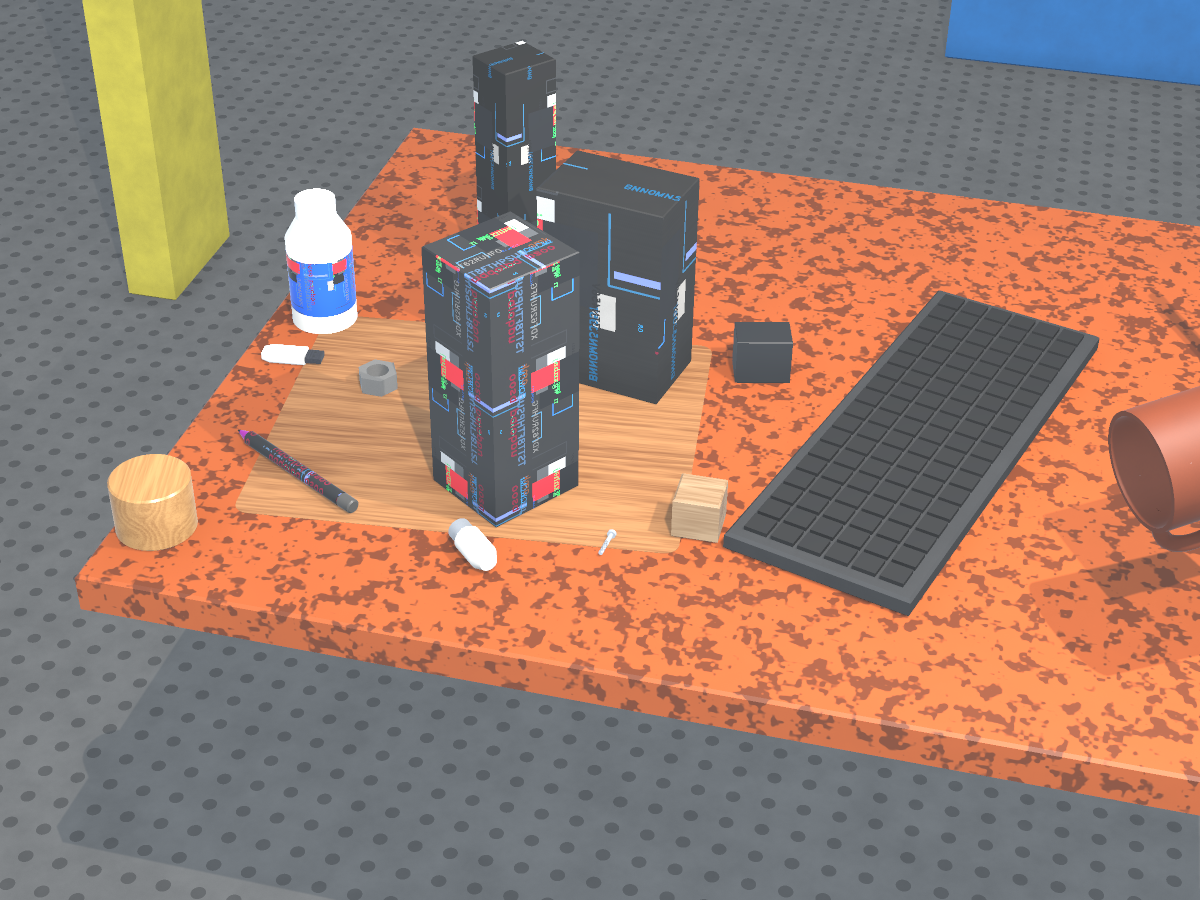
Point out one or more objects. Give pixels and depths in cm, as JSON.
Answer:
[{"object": "cylinder", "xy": [152, 502], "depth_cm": 118.0}, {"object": "box", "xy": [627, 268], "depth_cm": 128.9}]

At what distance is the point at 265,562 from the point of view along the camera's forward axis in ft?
3.922

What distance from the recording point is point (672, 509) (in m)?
1.207

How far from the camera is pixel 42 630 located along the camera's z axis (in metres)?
2.186

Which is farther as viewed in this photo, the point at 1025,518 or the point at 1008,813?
the point at 1008,813

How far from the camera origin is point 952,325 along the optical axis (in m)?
1.404

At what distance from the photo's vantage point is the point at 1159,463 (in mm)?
1105

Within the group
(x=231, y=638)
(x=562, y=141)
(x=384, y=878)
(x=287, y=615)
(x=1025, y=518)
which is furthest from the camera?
(x=562, y=141)

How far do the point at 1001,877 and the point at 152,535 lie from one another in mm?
1059

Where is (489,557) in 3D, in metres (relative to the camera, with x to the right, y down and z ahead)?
(-0.070, 0.068, 1.181)

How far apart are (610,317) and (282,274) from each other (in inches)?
63.71

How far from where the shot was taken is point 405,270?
4.901ft

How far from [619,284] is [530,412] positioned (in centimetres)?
15.0

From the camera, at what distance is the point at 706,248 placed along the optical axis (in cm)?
152.8

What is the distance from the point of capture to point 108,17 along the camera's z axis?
2529 millimetres

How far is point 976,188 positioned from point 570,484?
6.579 feet

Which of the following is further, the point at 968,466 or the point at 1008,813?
the point at 1008,813

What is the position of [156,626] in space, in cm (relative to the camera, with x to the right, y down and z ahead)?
(-52.1, 20.7, 219.4)
